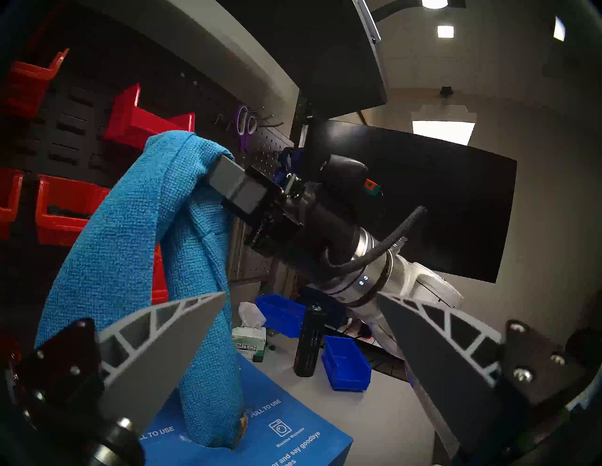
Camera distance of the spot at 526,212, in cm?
approximately 171.9 cm
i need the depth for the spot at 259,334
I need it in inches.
approximately 26.9 in
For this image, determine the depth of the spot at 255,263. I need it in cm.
approximately 77.0 cm
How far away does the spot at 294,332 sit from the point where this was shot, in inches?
approximately 27.6 in
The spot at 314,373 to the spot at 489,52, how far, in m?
approximately 2.509 m
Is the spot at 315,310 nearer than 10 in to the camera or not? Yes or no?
no
